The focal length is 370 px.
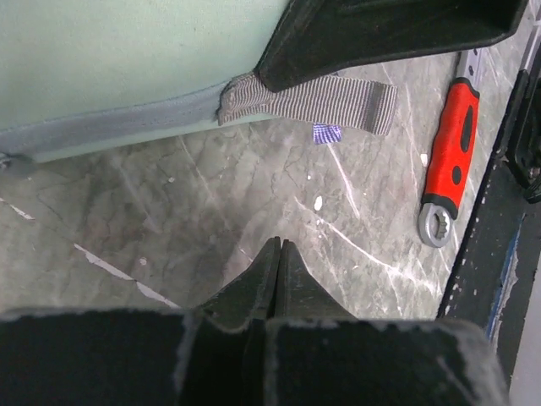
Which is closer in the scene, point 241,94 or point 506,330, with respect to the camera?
point 241,94

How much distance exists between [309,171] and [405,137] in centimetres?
9.1

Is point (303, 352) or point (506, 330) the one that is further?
point (506, 330)

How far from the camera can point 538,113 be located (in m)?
0.344

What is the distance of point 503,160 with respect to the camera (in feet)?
1.053

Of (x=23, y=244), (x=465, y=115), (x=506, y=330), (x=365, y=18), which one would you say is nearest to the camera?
(x=365, y=18)

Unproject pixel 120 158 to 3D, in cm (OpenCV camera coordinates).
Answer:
(-6.0, -1.8, 15.2)

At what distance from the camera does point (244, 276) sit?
102 mm

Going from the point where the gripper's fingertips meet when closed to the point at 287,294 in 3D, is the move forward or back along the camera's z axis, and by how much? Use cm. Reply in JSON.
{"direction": "back", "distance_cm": 6.2}

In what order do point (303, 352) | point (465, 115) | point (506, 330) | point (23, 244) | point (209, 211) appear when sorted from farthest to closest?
point (506, 330), point (465, 115), point (209, 211), point (23, 244), point (303, 352)

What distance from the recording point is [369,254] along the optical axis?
0.224 m

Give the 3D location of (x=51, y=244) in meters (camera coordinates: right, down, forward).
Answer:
(-0.079, 0.015, 0.138)

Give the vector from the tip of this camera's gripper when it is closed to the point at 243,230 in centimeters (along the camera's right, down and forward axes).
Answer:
(-1.9, -0.5, 3.0)

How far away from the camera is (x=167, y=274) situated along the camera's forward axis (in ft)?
0.522

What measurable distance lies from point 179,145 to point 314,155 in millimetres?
76

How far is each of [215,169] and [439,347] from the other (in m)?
0.151

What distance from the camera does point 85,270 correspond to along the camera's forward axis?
5.63 inches

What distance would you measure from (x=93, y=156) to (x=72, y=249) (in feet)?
0.119

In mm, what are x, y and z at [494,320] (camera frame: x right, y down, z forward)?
(189, 100, 292)

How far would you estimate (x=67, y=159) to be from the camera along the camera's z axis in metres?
0.142

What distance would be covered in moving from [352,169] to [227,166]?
0.272 ft

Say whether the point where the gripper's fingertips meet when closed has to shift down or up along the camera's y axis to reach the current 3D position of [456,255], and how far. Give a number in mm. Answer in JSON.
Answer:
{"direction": "down", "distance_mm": 24}

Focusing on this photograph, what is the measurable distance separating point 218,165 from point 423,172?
15.9 cm

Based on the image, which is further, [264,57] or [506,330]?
[506,330]

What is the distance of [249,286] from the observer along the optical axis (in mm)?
94

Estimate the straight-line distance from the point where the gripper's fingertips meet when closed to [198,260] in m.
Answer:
0.042

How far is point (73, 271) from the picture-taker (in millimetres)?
141
